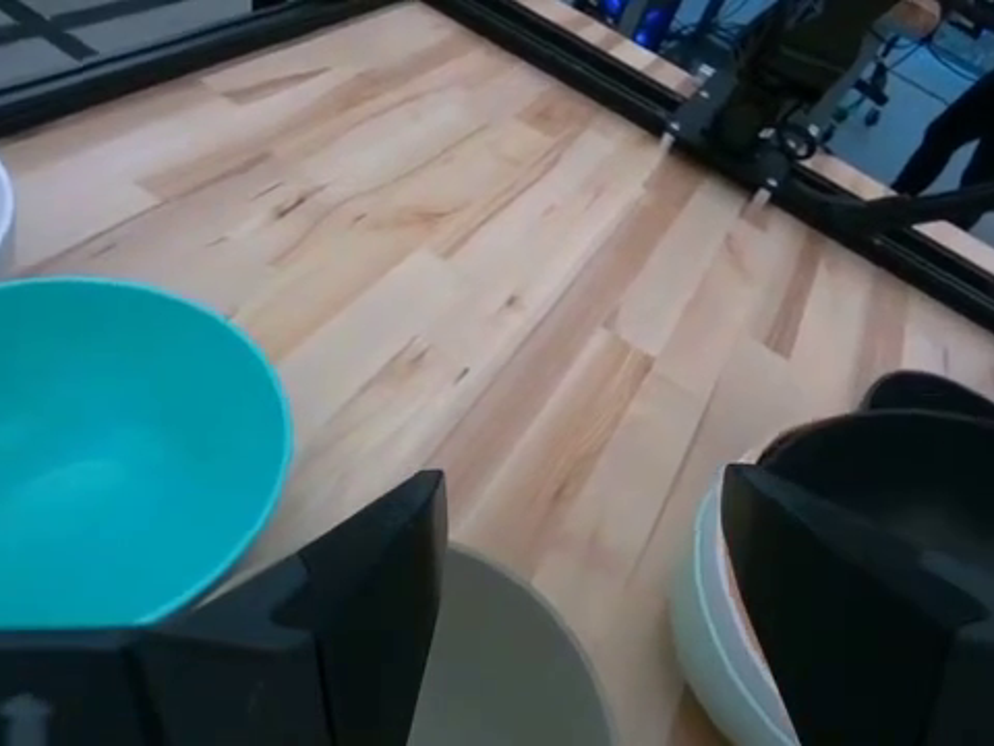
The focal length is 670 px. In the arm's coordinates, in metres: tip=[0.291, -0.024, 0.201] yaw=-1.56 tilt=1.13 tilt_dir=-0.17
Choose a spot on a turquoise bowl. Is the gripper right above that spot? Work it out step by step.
Turquoise bowl: pixel (73, 425)
Where the gripper would land: below the picture
Error right in the picture ≈ -0.141 m
Error up in the picture ≈ 0.115 m
Picture right, in the arm's axes = (cos(yaw), sin(yaw)) = (cos(-1.56), sin(-1.56)) = (0.011, -1.000)
Picture up, in the arm's axes = (-sin(yaw), cos(yaw)) = (1.000, 0.011)
Move = error right × picture right + error up × picture up = -0.141 × (0.011, -1.000) + 0.115 × (1.000, 0.011) = (0.113, 0.142) m
Goal = tip + move = (0.291, -0.024) + (0.113, 0.142) = (0.404, 0.118) m
Distance to move = √(0.113² + 0.142²) = 0.181 m
Lined up (within 0.02 m)? 0.181 ≥ 0.02, so no
